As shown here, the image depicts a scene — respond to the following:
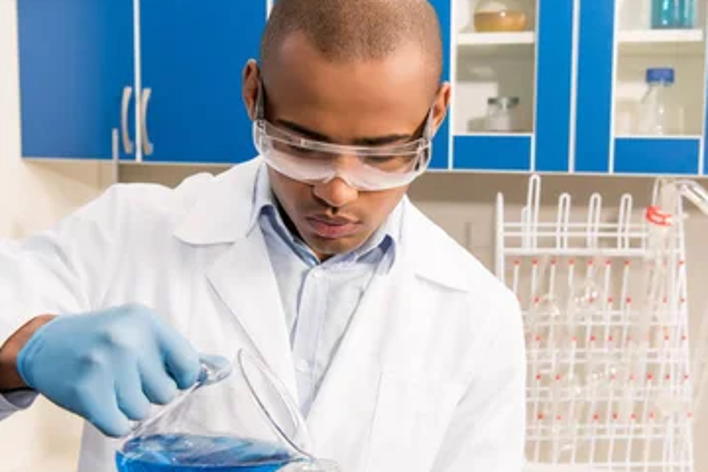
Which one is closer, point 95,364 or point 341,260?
point 95,364

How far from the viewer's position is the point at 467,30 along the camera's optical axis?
2.24 metres

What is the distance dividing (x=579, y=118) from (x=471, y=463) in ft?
3.44

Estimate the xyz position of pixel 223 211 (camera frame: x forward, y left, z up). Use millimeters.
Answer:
(1390, 186, 35)

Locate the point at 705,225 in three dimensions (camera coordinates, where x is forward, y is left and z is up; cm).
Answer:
(239, -88, 3)

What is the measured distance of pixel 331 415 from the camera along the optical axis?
1255 millimetres

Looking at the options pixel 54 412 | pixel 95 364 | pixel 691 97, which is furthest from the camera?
pixel 54 412

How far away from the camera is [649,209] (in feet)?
7.16

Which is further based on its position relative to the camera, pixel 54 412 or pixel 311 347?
pixel 54 412

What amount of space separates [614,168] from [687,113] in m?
0.20

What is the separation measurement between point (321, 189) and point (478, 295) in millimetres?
392

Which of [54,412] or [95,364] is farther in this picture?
[54,412]

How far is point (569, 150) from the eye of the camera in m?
2.15

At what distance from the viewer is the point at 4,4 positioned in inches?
99.6

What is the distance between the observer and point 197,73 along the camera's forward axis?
2.41 m

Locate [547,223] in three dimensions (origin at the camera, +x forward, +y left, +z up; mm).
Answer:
(2470, -499, 33)

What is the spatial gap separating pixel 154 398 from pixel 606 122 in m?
1.41

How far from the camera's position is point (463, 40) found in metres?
2.24

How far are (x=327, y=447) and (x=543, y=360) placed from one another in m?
1.01

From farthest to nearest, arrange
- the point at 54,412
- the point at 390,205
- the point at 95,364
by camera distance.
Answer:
the point at 54,412 > the point at 390,205 > the point at 95,364

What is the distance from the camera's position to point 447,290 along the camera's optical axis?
139 centimetres

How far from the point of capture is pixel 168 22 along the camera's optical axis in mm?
2420

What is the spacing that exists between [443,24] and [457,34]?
0.04 meters
